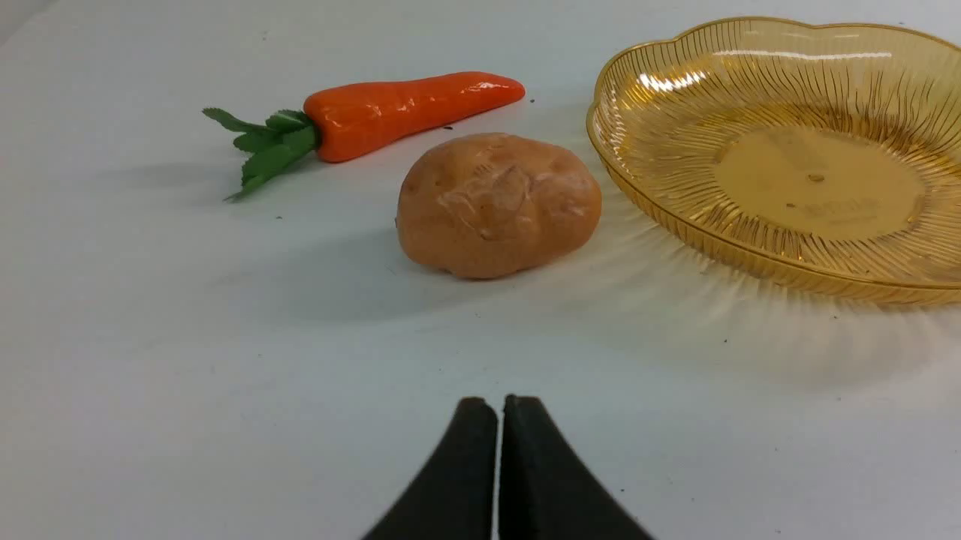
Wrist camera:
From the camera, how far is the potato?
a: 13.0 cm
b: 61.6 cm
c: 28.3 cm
c
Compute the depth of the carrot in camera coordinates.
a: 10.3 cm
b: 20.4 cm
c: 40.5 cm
c
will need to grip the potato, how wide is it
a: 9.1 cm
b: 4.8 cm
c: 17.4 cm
a
